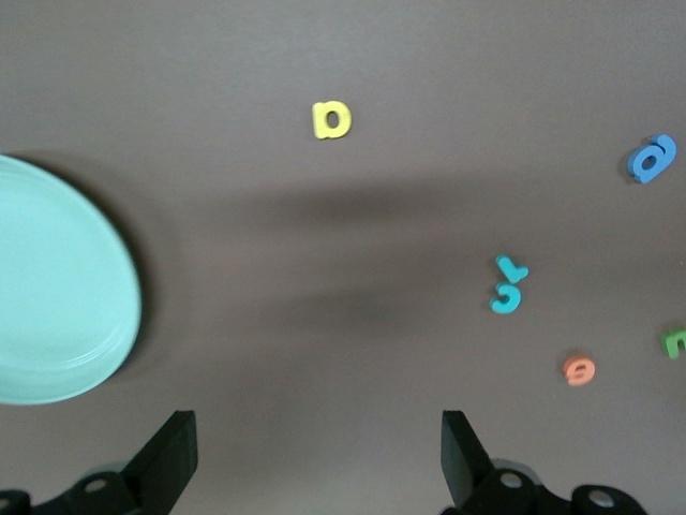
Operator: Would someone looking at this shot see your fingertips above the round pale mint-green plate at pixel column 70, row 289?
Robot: No
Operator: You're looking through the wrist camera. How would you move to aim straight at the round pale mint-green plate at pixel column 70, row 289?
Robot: Left 20.3 cm / up 2.8 cm
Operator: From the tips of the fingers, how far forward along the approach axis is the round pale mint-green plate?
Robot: 15.7 cm
